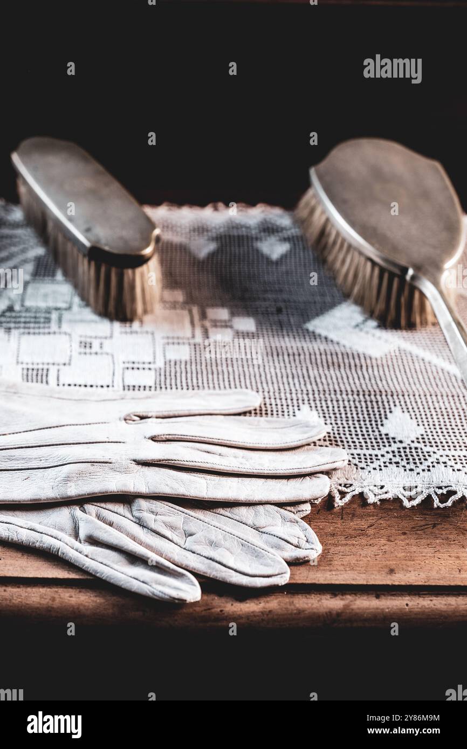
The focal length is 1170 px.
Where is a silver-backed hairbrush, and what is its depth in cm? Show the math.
Location: (90, 227)
Edges: (28, 138), (149, 312)
Size in pixels = √((149 − 28)² + (312 − 138)²) = 212 px
Actual size ≈ 12.0 cm
Distance = focal length × actual size ÷ size in pixels = 1170 × 12.0 ÷ 212 = 66.2 cm
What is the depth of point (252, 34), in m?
0.750
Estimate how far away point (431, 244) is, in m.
0.668
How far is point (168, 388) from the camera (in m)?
0.621
